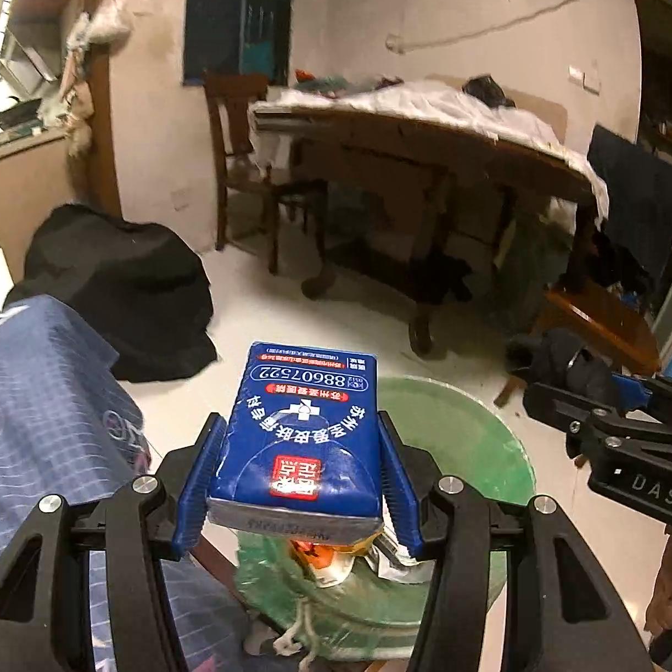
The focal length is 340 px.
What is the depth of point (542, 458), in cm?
76.2
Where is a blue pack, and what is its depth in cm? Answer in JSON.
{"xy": [297, 470], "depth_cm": 9.0}
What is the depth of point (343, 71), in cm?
154.8
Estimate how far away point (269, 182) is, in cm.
137.5
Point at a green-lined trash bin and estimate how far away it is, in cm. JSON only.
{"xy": [361, 618], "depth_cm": 15.4}
